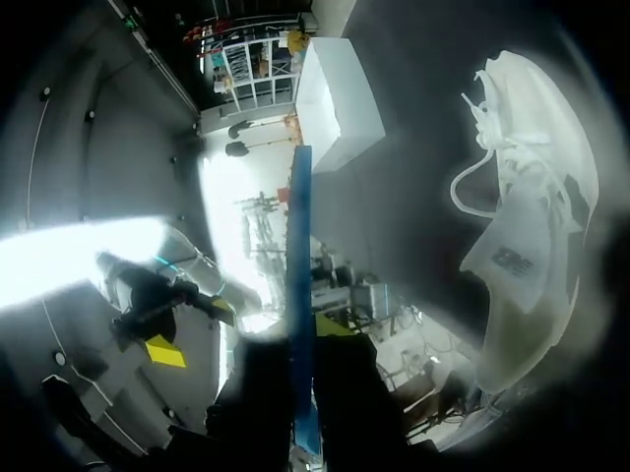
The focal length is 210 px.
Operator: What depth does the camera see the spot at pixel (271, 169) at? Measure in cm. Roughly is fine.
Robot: 449 cm.
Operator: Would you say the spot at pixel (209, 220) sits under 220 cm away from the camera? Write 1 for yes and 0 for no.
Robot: 0
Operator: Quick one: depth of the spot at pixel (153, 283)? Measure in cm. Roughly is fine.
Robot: 23 cm.
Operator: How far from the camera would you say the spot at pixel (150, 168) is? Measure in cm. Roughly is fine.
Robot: 261 cm.
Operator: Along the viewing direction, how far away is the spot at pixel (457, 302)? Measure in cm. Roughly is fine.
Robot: 26 cm.
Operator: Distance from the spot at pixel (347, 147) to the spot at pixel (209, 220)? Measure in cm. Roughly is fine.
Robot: 470 cm.
